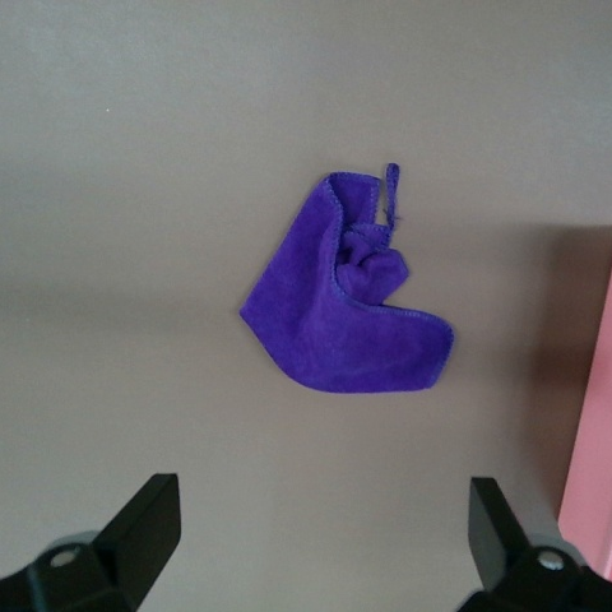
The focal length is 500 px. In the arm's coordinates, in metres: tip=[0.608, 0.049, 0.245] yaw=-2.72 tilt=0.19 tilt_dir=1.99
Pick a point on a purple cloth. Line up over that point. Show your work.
Purple cloth: at (315, 313)
Spot straight below the gripper: (344, 304)
Offset right in the image ≈ -0.022 m
Offset up in the image ≈ -0.011 m
Image right, in the arm's axes = (cos(yaw), sin(yaw)) = (cos(-2.72), sin(-2.72)) = (-0.912, -0.409)
Image up, in the arm's axes = (-sin(yaw), cos(yaw)) = (0.409, -0.912)
Move = offset right × image right + offset up × image up = -0.022 × (-0.912, -0.409) + (-0.011) × (0.409, -0.912) = (0.016, 0.019) m
Target = tip + move = (0.608, 0.049) + (0.016, 0.019) = (0.624, 0.068) m
Length of the move = √(0.016² + 0.019²) = 0.025 m
Lined up already (within 0.02 m)? 0.025 ≥ 0.02, so no
